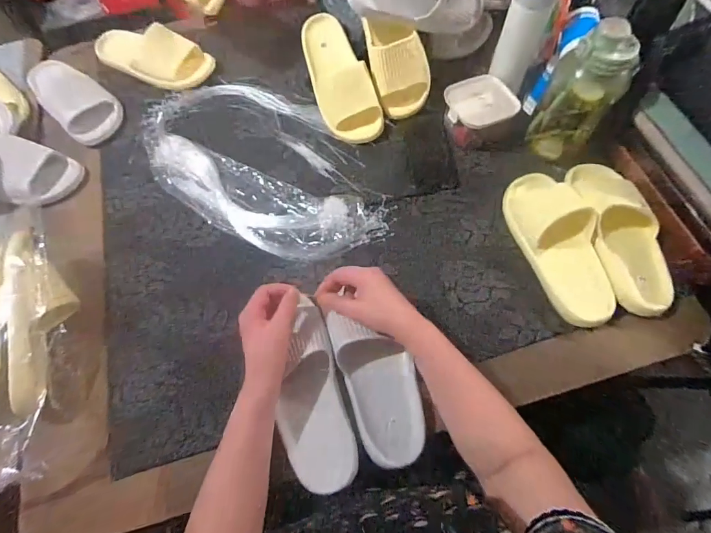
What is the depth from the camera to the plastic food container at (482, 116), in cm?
71.4
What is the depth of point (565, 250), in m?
0.573
